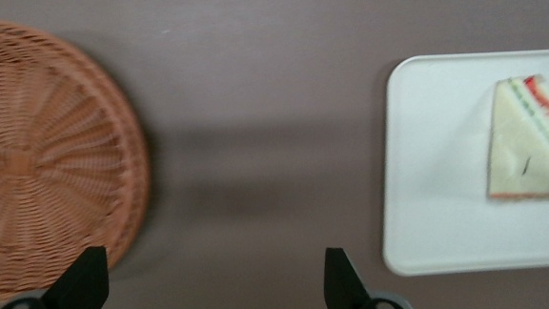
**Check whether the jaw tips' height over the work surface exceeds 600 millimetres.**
Nope

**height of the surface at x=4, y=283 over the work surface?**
43 millimetres

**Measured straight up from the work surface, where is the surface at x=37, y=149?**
19 millimetres

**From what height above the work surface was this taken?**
417 millimetres

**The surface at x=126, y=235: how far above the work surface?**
57 millimetres

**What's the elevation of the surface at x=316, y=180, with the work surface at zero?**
0 millimetres

